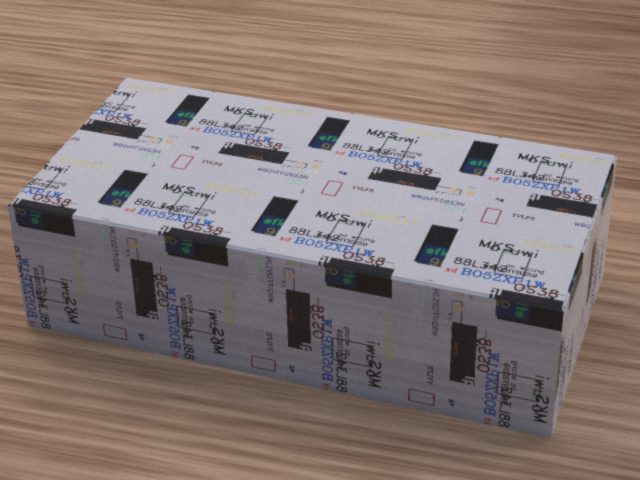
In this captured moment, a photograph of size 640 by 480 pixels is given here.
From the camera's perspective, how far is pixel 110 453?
0.440m

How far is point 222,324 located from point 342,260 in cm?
5.0

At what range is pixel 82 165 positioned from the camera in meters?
0.479

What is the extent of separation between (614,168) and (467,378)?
0.092m

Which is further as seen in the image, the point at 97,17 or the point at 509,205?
the point at 97,17

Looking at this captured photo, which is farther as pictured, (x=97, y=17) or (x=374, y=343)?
(x=97, y=17)

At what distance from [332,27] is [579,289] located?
0.852 feet

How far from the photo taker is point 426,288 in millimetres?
424

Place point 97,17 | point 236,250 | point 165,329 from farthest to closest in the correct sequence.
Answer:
point 97,17 > point 165,329 > point 236,250

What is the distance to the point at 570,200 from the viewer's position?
0.457 meters

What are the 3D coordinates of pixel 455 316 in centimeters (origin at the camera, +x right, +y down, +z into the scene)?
(3.9, 2.2, 42.7)

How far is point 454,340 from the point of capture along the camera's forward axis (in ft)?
1.416

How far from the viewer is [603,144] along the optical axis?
578 millimetres

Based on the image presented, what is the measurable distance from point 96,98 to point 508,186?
0.219 m

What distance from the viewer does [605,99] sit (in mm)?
607

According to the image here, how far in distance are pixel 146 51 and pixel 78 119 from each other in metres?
0.063

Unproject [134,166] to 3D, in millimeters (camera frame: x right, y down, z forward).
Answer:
(-60, -24, 478)

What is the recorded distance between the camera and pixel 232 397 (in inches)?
18.08

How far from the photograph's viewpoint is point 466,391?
0.441 m

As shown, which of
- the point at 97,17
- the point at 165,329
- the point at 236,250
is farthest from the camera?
the point at 97,17

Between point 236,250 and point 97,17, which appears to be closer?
point 236,250

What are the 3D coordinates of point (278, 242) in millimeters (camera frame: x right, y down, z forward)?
(-12, 1, 442)

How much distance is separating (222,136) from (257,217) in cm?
5.0
